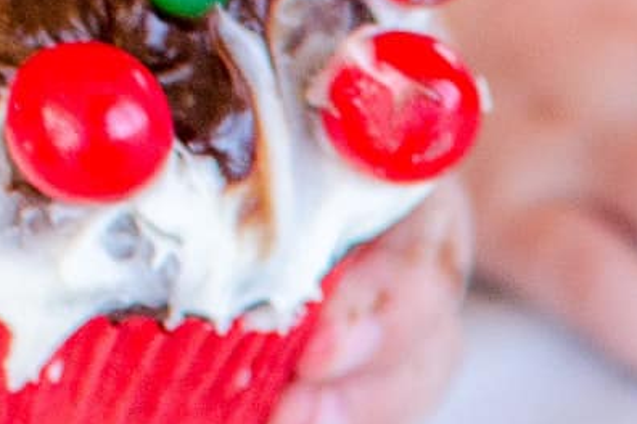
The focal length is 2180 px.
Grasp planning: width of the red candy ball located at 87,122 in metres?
0.015
